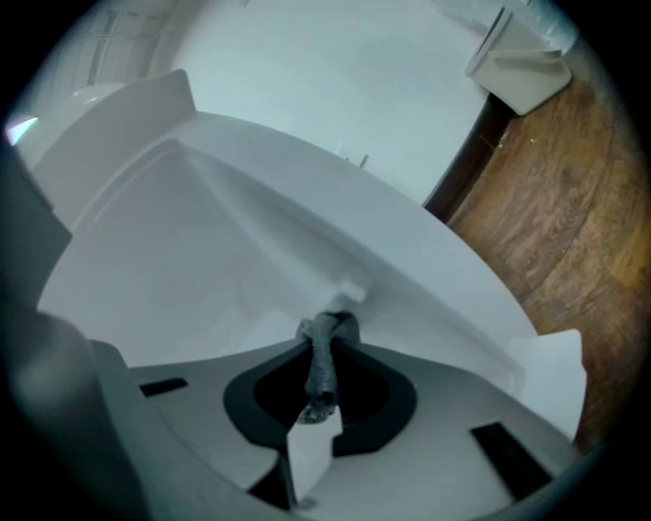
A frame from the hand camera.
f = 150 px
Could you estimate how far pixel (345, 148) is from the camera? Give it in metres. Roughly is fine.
0.41 metres
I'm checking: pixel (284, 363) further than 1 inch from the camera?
Yes
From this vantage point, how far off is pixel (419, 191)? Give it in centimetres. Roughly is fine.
39 centimetres
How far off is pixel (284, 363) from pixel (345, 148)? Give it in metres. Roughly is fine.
0.53 metres
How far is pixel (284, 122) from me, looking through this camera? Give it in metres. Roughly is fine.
0.42 metres
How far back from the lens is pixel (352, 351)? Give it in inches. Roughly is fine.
3 inches
